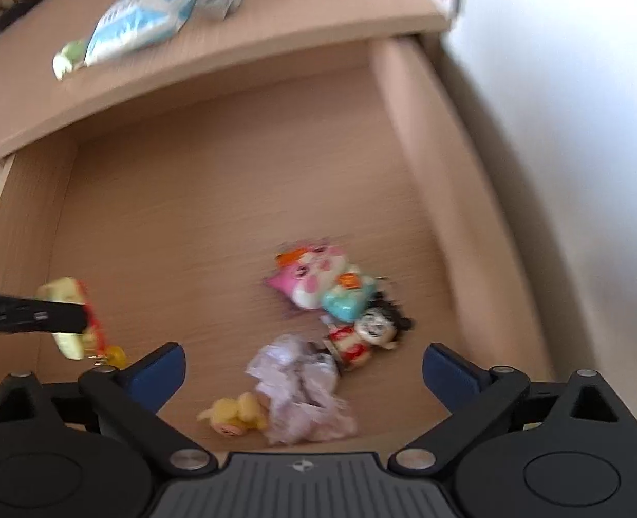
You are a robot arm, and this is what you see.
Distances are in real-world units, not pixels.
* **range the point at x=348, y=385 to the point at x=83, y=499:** 9.2 inches
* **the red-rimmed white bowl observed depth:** No red-rimmed white bowl in view
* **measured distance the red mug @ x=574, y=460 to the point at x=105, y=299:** Red mug not visible
